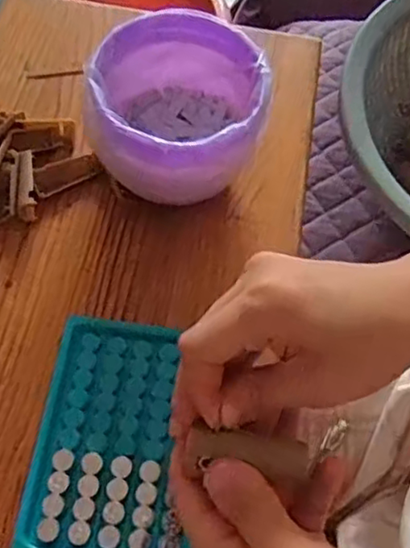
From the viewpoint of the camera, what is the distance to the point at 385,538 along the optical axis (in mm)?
386

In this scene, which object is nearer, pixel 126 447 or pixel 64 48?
pixel 126 447

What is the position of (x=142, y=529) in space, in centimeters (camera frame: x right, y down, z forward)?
(-3.3, 13.2, 33.5)

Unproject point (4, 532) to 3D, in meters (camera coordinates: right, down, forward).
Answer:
(-0.106, 0.136, 0.340)

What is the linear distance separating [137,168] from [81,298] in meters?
0.093

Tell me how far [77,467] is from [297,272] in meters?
0.175

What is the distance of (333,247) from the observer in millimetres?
561

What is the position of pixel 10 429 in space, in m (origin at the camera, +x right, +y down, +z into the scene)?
(-0.111, 0.089, 0.367)

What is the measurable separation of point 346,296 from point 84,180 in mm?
243

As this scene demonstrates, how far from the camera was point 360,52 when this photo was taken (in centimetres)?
48.3

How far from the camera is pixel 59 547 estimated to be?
12.92 inches

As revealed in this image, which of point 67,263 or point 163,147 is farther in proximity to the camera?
point 67,263

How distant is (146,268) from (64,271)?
5.3 centimetres

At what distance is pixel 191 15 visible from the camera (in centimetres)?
39.6

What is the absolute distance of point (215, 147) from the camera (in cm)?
36.4

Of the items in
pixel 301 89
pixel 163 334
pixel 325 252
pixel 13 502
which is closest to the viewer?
pixel 13 502

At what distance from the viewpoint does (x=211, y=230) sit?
435 millimetres

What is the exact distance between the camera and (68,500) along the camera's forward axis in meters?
0.338

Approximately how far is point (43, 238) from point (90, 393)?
0.371 ft

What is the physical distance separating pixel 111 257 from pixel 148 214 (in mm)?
40

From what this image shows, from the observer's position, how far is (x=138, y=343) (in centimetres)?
38.5

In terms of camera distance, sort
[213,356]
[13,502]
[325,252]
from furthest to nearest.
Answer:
[325,252]
[13,502]
[213,356]
